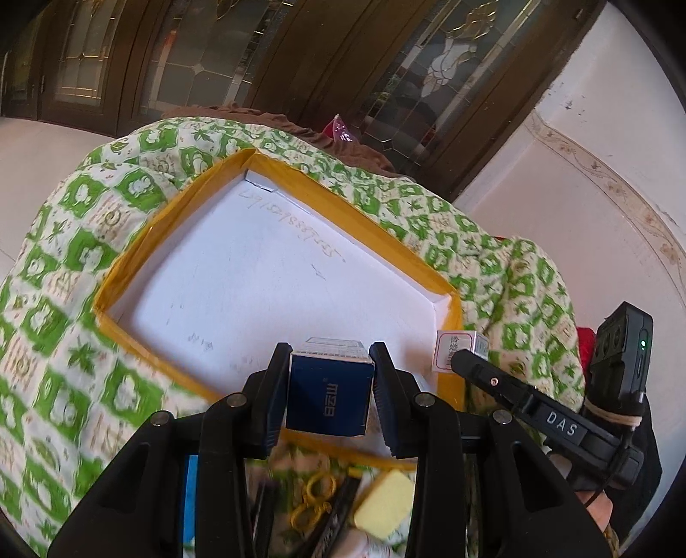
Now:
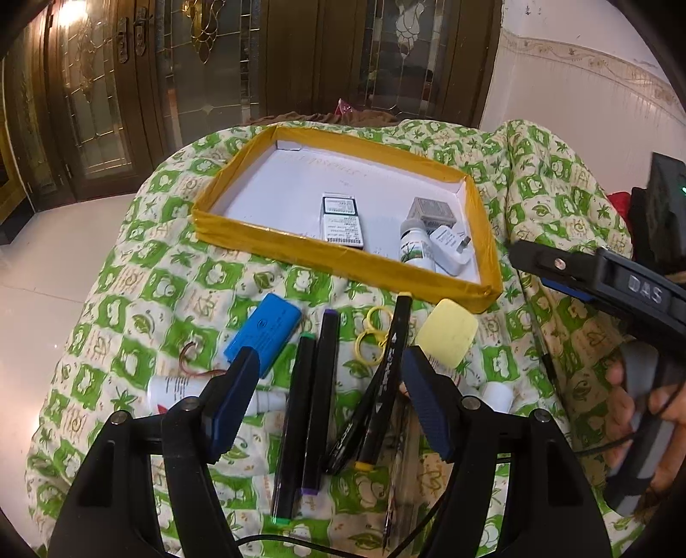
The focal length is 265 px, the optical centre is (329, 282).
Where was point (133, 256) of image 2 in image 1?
[26, 319]
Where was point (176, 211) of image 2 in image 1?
[85, 254]
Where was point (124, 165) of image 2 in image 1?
[93, 98]
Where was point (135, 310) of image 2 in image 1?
[33, 429]
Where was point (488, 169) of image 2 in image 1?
[479, 289]
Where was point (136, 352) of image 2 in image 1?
[46, 483]
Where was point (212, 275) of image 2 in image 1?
[122, 395]
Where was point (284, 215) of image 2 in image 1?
[226, 316]
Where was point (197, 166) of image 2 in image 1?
[130, 184]
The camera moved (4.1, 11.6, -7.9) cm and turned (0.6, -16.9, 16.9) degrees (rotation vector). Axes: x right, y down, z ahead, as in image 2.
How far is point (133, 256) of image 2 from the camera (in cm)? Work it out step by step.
Match in image 1: (26, 319)
Lens distortion: too large to triangulate
Depth by eye ~ 22.6 cm
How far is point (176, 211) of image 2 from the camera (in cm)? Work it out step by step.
Match in image 1: (85, 254)
Lens distortion: too large to triangulate
Depth by eye ~ 27.1 cm
